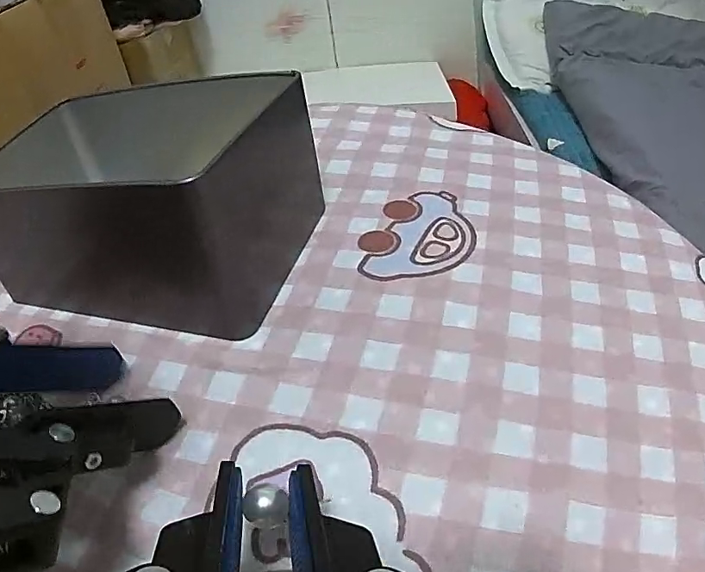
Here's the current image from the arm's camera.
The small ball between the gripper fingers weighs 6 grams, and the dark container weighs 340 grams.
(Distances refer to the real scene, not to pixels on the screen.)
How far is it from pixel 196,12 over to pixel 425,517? 129.5 cm
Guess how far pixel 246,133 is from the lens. 17.2 cm
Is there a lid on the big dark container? No, its top is open
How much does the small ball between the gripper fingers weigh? The small ball weighs 6 grams.
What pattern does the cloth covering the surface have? It has pink and white checks with cartoon drawings on it.
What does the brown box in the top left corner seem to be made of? Cardboard
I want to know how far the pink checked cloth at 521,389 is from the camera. 16.4 cm
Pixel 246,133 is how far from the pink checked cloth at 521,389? 12.3 cm
